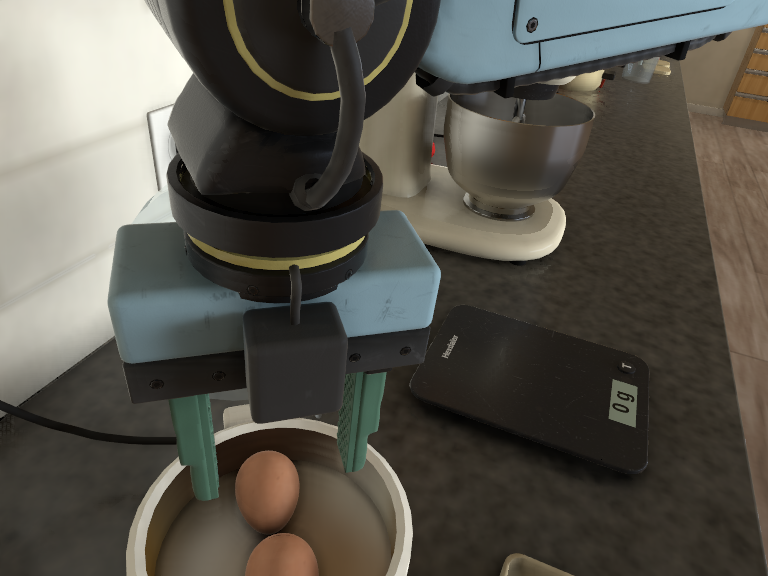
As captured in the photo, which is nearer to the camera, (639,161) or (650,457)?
(650,457)

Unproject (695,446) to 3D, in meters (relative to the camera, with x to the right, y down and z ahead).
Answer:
(0.293, 0.149, 0.524)

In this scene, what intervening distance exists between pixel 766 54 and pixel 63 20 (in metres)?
5.563

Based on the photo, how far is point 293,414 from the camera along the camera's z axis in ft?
0.627

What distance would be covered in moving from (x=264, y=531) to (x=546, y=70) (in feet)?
1.023

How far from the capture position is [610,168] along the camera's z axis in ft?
3.723

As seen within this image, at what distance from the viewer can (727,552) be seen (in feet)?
1.428

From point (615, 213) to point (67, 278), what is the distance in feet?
2.701

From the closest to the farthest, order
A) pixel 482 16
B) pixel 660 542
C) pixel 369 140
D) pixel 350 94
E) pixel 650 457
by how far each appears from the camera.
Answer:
pixel 350 94 → pixel 482 16 → pixel 660 542 → pixel 650 457 → pixel 369 140

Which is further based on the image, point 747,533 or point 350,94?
point 747,533

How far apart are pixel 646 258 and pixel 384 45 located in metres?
0.792

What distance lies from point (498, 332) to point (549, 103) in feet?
1.368

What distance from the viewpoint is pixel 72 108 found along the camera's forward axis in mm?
465

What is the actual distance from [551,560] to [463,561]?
0.067 meters

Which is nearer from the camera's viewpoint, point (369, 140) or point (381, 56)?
point (381, 56)

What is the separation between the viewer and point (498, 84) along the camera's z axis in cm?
18.5

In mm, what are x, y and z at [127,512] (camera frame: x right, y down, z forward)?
(-194, 170, 421)

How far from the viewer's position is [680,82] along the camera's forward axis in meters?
1.896

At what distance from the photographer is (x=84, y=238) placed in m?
0.514

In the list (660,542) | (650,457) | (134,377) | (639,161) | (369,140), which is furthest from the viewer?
(639,161)

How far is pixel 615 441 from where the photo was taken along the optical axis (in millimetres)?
497

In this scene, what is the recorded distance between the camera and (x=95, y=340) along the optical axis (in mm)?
563

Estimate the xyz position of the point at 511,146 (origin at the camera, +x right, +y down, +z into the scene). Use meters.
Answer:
(0.161, -0.178, 0.703)
